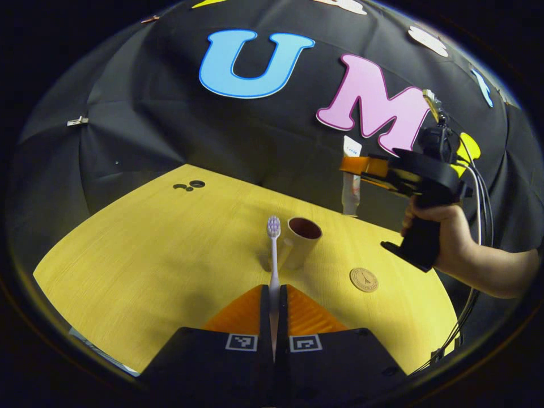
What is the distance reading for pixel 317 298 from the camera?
1.003 ft

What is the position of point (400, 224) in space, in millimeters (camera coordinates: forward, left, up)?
(639, -558, -96)

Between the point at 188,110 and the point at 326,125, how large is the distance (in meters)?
0.442

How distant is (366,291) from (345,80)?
2.068ft

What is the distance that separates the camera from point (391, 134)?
428mm

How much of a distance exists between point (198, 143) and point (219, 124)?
116 millimetres

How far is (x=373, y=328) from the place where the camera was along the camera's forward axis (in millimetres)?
238

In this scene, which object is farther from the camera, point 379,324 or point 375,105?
point 375,105

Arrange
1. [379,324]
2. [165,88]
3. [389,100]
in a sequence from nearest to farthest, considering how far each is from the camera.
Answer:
[379,324]
[389,100]
[165,88]

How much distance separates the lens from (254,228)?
0.460m

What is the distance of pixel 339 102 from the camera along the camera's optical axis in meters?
0.412

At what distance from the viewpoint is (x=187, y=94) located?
44.1cm

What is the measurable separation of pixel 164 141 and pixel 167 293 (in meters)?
0.589

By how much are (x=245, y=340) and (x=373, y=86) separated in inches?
24.29

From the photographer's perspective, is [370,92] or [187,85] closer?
[370,92]

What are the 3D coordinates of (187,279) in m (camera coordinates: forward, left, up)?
(0.267, 0.148, -0.147)

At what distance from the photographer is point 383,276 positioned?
1.307 feet

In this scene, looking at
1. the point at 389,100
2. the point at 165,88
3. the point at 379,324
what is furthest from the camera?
the point at 165,88

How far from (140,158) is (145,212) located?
336 millimetres

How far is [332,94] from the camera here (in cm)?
40.1

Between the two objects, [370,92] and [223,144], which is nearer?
[370,92]

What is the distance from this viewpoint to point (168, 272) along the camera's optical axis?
263 mm

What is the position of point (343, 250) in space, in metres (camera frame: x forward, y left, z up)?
(0.473, -0.202, -0.151)
